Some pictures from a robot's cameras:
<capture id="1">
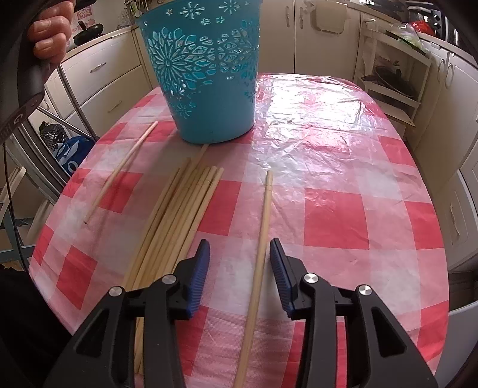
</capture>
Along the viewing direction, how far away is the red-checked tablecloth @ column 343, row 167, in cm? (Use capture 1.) 16.7
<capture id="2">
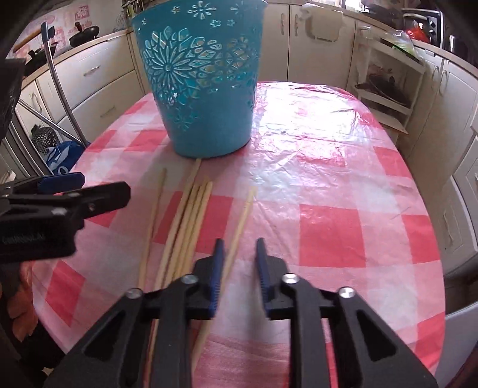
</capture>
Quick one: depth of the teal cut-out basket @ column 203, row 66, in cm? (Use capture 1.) 12.0
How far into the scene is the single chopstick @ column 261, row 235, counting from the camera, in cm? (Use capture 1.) 13.4
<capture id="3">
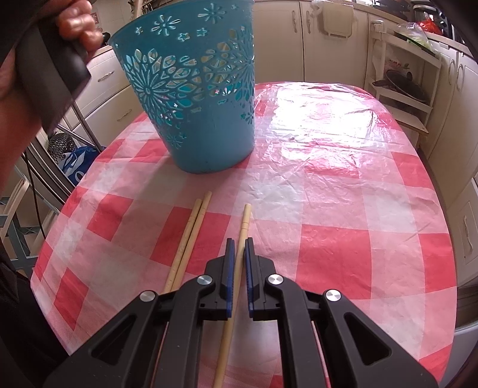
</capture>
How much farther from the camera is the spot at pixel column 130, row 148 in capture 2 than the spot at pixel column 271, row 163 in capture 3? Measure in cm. 3.9
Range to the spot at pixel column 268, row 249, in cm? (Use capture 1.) 12.9
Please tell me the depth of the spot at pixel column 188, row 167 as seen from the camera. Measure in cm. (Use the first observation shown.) 18.5
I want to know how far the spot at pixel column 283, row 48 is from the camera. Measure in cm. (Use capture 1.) 76.9
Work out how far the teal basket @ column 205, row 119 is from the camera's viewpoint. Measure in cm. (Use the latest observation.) 13.7
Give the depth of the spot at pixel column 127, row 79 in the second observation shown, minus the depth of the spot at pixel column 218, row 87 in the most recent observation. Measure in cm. 82.9
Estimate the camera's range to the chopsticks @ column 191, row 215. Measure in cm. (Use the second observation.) 15.0
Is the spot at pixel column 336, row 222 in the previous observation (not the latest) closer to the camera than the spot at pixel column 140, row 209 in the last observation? yes
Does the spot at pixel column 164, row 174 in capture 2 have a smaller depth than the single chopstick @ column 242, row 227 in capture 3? no
